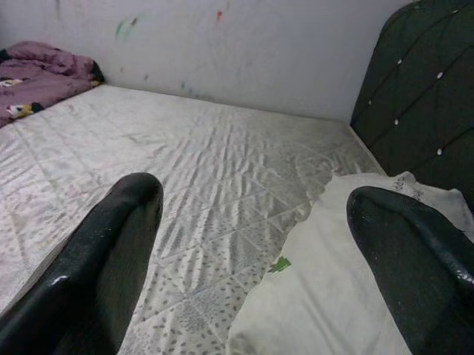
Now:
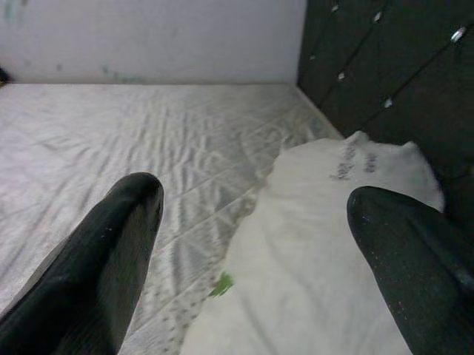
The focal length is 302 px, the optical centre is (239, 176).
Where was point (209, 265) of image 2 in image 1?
[260, 257]
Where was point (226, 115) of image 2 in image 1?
[283, 140]
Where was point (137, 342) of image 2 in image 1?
[199, 300]
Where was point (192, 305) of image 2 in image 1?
[244, 283]
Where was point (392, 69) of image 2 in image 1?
[447, 122]
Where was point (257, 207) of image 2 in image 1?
[312, 214]
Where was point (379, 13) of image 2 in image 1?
[441, 73]
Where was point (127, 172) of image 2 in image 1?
[196, 171]
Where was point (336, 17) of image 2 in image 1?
[399, 70]
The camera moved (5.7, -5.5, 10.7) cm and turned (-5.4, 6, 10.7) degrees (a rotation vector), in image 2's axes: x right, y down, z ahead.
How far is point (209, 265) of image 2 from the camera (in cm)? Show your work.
Match in image 1: (260, 257)
Lens distortion: small
Without the rotation = (260, 257) rotated by (5.4, -6, -10.7) degrees = (240, 225)
Shift in y = 225 - 265 = -40 px
Pixels from centre = 225 - 176 = 49 px
Depth = (focal length × move down - pixels from centre × move ahead) / shift = (302 × (-5.5) - 49 × 10.7) / (-40) = (-1661 - 524.3) / (-40) = -2185.3 / (-40) = 54.6 cm
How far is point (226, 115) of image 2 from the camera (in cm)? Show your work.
Match in image 1: (283, 140)
Lens distortion: small
Without the rotation = (283, 140) rotated by (5.4, -6, -10.7) degrees = (242, 107)
Shift in x = 242 - 226 = 16 px
Pixels from centre = 242 - 239 = 3 px
Depth = (focal length × move right - pixels from centre × move ahead) / shift = (302 × 5.7 - 3 × 10.7) / 16 = (1721.4 - 32.1) / 16 = 1689.3 / 16 = 105.6 cm
